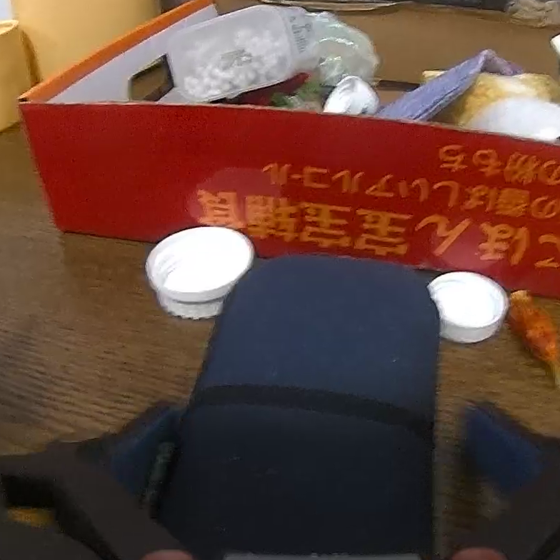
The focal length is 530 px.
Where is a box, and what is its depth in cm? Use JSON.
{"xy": [400, 208], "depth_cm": 19.3}
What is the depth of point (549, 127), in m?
0.195
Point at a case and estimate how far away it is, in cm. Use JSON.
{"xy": [321, 373], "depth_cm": 13.1}
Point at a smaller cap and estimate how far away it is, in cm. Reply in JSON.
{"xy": [471, 305], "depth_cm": 19.1}
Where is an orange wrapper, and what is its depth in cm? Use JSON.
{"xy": [539, 333], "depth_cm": 17.9}
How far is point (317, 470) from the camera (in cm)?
11.1
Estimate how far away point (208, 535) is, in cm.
10.2
